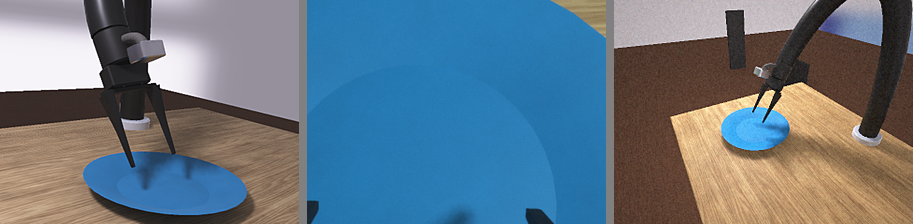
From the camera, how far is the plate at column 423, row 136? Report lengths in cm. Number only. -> 19.0
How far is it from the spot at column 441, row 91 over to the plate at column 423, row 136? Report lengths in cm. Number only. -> 2.6
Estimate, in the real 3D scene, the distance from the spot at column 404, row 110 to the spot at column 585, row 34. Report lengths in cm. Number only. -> 9.7
